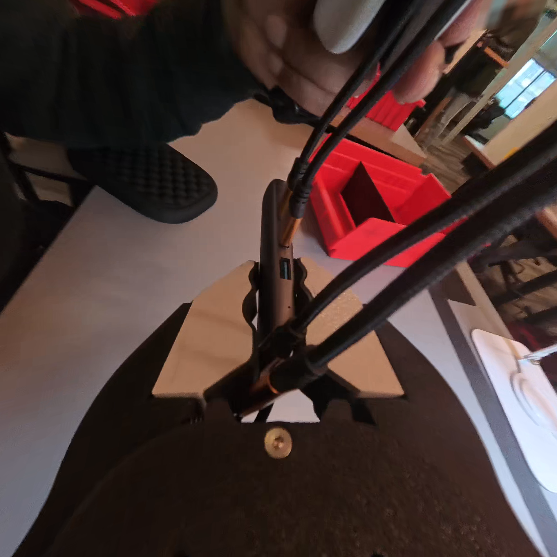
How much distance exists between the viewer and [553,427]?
1.182 feet

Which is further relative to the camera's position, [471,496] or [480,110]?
[480,110]

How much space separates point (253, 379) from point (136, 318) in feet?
0.664

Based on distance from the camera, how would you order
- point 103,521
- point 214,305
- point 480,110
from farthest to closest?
point 480,110 → point 214,305 → point 103,521

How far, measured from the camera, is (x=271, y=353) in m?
0.084

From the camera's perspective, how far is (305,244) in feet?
1.267

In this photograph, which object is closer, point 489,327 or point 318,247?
point 318,247

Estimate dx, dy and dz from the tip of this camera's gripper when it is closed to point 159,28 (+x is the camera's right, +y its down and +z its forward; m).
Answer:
(-0.093, -0.188, 0.040)

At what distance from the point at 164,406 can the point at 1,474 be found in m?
0.195

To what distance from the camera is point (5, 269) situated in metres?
0.206

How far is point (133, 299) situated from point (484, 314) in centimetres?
62.5

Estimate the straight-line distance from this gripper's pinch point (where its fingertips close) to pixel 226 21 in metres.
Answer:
0.165

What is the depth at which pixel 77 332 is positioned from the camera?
0.204 metres

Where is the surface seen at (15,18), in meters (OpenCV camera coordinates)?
(-0.218, -0.216, 0.193)

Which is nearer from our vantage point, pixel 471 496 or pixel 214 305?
pixel 471 496

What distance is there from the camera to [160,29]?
7.22 inches

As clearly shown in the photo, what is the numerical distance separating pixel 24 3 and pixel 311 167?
0.993 ft

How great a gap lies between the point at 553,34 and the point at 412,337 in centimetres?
639.9

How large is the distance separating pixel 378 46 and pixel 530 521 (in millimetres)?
484

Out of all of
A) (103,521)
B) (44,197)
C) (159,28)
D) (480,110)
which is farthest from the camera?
(480,110)

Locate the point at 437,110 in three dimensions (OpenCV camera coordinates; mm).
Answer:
(1927, -2029, 2830)

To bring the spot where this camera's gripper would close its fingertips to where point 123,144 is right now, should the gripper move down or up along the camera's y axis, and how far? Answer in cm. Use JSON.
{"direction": "up", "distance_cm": 15.1}

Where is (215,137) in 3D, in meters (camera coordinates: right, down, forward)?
(-0.123, -0.273, 0.453)

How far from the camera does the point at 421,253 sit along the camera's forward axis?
1.331 ft

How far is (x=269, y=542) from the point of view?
0.123 ft

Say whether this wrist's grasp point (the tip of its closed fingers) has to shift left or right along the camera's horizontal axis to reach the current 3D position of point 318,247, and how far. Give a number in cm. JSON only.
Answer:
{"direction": "right", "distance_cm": 6.8}

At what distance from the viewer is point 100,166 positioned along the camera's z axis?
0.944 ft
